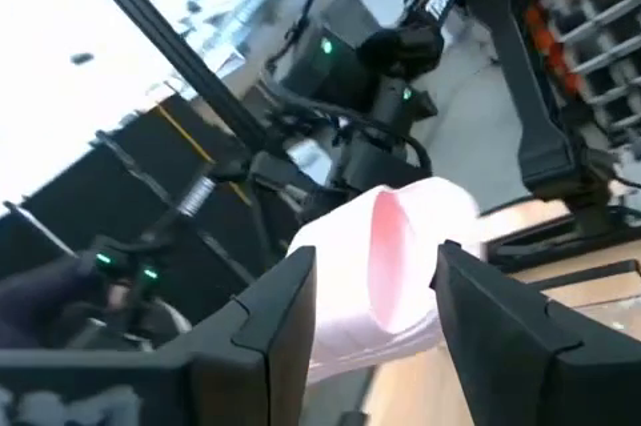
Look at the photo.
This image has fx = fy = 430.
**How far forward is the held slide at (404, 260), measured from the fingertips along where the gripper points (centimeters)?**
10.9cm

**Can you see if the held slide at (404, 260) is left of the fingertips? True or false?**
false

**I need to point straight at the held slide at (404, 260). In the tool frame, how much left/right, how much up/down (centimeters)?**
2.8cm right, 6.2cm down

